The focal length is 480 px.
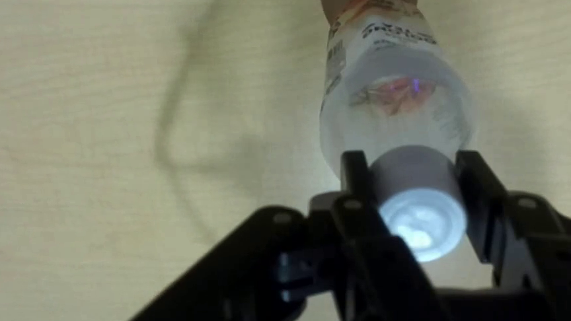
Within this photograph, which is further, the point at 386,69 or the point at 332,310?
the point at 332,310

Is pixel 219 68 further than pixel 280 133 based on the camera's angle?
No

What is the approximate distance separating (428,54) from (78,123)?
12.26 inches

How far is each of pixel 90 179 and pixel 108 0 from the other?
15.8 centimetres

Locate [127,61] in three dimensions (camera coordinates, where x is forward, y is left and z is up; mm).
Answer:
(379, 119, 76)

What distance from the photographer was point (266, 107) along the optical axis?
38.8cm

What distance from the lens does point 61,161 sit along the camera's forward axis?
1.407ft

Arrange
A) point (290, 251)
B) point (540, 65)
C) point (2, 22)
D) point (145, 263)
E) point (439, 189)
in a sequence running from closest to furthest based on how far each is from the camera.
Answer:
point (290, 251) < point (439, 189) < point (540, 65) < point (2, 22) < point (145, 263)

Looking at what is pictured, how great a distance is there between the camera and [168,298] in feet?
0.31

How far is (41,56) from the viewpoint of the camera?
383 millimetres

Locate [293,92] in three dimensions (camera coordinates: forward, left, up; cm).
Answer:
(37.9, -0.7, 5.4)

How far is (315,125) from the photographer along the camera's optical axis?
1.288ft

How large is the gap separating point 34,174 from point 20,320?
0.19m

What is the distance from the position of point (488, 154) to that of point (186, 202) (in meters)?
0.26

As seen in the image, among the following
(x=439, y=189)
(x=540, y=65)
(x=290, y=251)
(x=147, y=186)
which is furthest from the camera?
(x=147, y=186)

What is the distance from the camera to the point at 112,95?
1.292ft

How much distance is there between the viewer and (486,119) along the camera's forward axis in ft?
1.23

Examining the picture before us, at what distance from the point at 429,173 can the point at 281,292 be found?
2.34 inches

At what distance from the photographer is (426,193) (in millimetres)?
142

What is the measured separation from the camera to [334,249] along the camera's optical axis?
0.12 meters

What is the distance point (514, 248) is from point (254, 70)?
0.942 feet

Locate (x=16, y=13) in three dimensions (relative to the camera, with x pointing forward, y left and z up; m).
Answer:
(0.368, 0.196, 0.108)

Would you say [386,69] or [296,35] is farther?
[296,35]
